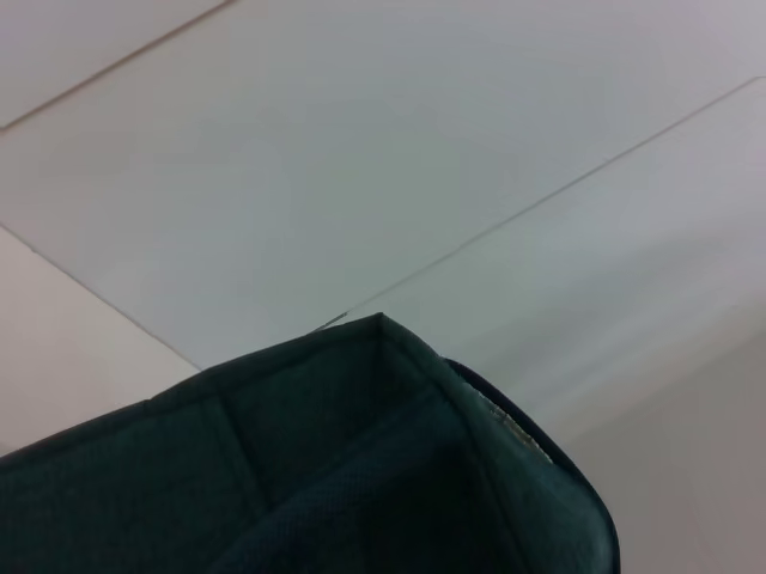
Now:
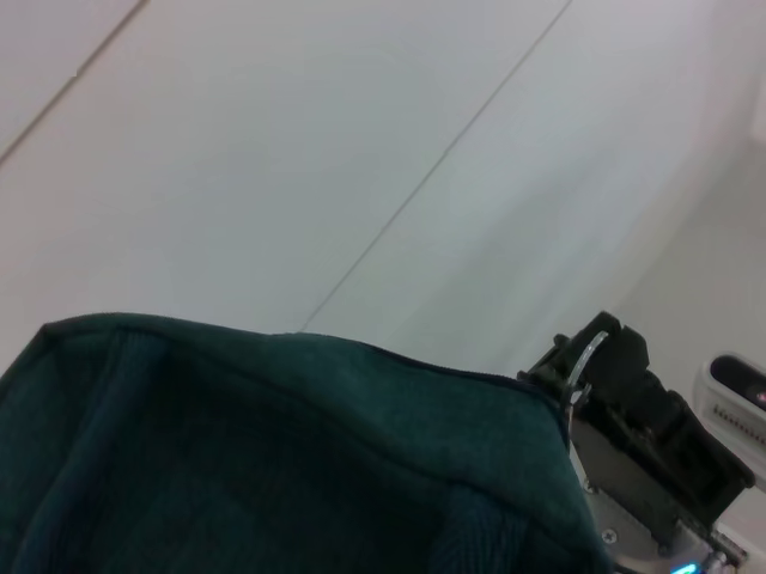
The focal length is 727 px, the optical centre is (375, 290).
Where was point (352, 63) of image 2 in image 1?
[547, 47]
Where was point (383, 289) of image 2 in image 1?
[472, 281]
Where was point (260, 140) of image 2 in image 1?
[429, 89]
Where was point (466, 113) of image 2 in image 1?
[627, 138]
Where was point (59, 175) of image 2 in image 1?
[237, 50]
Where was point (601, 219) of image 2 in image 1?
[698, 294]
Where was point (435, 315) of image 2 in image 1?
[506, 324]
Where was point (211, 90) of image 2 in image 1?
[408, 21]
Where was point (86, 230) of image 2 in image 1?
[238, 114]
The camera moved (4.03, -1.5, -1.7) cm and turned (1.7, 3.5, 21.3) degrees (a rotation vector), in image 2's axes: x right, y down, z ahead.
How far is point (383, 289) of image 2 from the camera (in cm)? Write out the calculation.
Match in image 1: (472, 281)
Lens distortion: small
Corrected for the turn = (472, 281) rotated by (-1.7, -3.5, -21.3) degrees = (422, 276)
Shift in x = 422 - 383 = 39 px
Pixels from centre = 422 - 375 = 47 px
Depth = (focal length · move right - pixels from centre · move ahead) / shift = (727 · 4.03 - 47 · (-1.7)) / 39 = (2929.81 - (-79.9)) / 39 = 3009.71 / 39 = 77.2 cm
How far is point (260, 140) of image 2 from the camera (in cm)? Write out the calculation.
Match in image 1: (429, 89)
Lens distortion: small
Corrected for the turn = (429, 89) rotated by (-1.7, -3.5, -21.3) degrees = (313, 114)
Shift in x = 313 - 260 = 53 px
Pixels from centre = 313 - 375 = -62 px
Depth = (focal length · move right - pixels from centre · move ahead) / shift = (727 · 4.03 - (-62) · (-1.7)) / 53 = (2929.81 - 105.4) / 53 = 2824.41 / 53 = 53.3 cm
